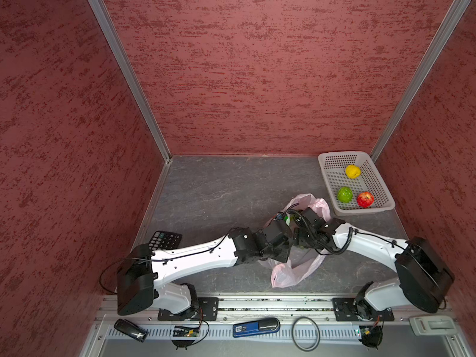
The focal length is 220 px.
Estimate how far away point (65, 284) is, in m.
0.620
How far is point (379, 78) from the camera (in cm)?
92.1
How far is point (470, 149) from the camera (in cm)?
70.0
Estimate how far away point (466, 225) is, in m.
0.707
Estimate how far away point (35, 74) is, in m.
0.535
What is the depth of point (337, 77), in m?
0.915
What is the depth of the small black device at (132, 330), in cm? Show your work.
Edges: (118, 322), (145, 337)
Real size ≈ 10.1 cm
Size in the image = √((145 − 118)² + (337 − 322)²) = 31 px
Depth = focal length × real size / size in the image = 220 × 10.1 / 31 = 71.7 cm
